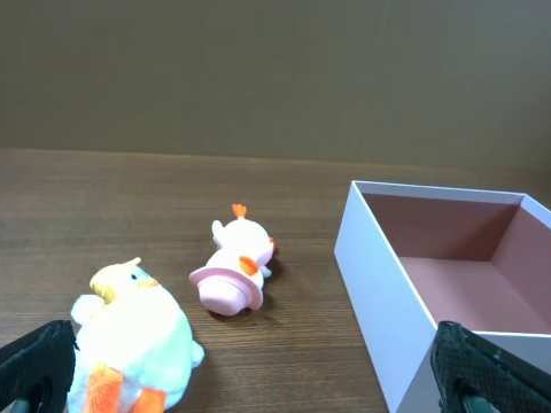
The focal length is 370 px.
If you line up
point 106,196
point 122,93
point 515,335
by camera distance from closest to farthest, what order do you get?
1. point 515,335
2. point 106,196
3. point 122,93

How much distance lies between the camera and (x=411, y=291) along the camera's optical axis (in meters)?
0.25

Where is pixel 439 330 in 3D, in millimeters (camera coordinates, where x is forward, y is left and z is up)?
(95, -41, -31)

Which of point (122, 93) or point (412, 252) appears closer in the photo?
point (412, 252)

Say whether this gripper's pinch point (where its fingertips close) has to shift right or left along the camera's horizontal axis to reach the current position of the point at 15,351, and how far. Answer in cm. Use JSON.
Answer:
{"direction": "left", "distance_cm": 4.6}

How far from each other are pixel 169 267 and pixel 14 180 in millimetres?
281

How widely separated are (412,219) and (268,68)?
0.32 metres

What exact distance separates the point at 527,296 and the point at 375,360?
0.20 metres

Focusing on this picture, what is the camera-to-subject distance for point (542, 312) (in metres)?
0.37

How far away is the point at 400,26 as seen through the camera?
1.840 feet

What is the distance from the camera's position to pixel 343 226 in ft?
1.28

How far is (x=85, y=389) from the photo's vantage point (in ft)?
0.62

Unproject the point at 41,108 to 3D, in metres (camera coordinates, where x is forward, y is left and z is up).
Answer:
(0.541, 0.352, 0.148)

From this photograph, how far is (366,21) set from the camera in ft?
1.80

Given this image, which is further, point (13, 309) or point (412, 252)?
point (412, 252)

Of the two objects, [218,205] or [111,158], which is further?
[111,158]

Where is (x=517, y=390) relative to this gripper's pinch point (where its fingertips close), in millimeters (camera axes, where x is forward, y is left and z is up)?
(-28, -48, 2)

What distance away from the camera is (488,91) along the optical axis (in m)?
0.64

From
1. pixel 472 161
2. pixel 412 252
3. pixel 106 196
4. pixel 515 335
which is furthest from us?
pixel 472 161

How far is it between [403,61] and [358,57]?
0.241ft

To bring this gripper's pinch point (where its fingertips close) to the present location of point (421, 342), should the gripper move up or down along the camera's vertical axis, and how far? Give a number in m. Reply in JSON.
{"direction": "down", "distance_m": 0.049}

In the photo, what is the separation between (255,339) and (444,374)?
0.763 feet

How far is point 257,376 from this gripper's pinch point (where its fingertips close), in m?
0.20

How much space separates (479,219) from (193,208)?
0.33 metres

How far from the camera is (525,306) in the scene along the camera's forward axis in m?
0.38

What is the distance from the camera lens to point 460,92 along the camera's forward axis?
0.63m

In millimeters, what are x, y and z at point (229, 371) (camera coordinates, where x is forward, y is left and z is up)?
(276, 35, -123)
